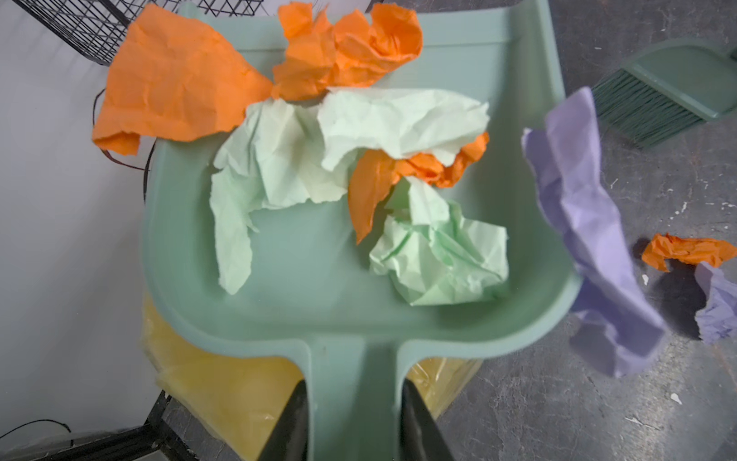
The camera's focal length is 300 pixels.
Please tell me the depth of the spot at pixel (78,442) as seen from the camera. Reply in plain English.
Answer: I'd estimate 16.7 inches.
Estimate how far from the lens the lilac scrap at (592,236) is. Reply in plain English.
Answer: Approximately 3.4 inches.
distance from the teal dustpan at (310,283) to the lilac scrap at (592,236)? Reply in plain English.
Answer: I'd say 3.8 inches.
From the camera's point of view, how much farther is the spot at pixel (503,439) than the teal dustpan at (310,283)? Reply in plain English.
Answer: Something like 9.5 inches.
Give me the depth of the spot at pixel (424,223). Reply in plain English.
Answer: Roughly 4.5 inches.
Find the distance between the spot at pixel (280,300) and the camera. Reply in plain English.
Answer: Approximately 4.9 inches.
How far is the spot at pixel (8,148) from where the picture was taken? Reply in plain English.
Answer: Depth: 10.4 inches.
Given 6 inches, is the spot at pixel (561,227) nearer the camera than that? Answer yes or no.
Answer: yes
